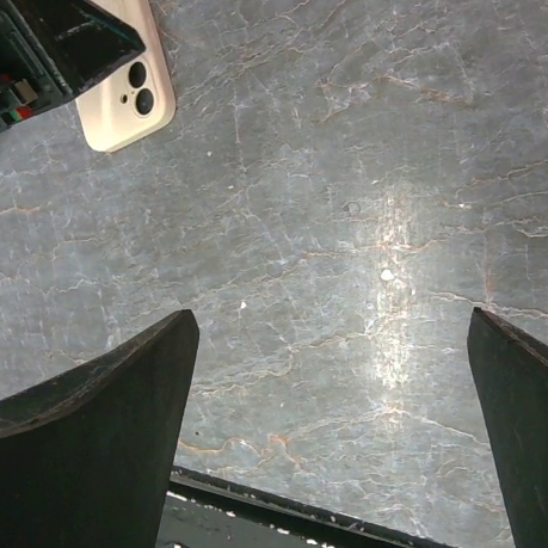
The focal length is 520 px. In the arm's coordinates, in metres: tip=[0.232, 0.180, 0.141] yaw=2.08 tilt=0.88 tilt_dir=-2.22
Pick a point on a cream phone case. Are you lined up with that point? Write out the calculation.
Cream phone case: at (127, 106)
Where the gripper would land if lowered straight down: (445, 272)
Error right in the picture ~ -0.206 m
Error up in the picture ~ 0.103 m
Picture right, in the arm's axes = (cos(yaw), sin(yaw)) = (cos(2.08), sin(2.08)) = (-0.487, 0.873)
Picture up, in the arm's axes = (-sin(yaw), cos(yaw)) = (-0.873, -0.487)
Move = error right * picture right + error up * picture up = -0.206 * (-0.487, 0.873) + 0.103 * (-0.873, -0.487) = (0.010, -0.230) m
Target = tip + move = (0.232, 0.180) + (0.010, -0.230) = (0.242, -0.050) m
Distance to move = sqrt(0.010**2 + (-0.230)**2) = 0.230 m
Lined up (within 0.02 m)? 0.230 >= 0.02, so no
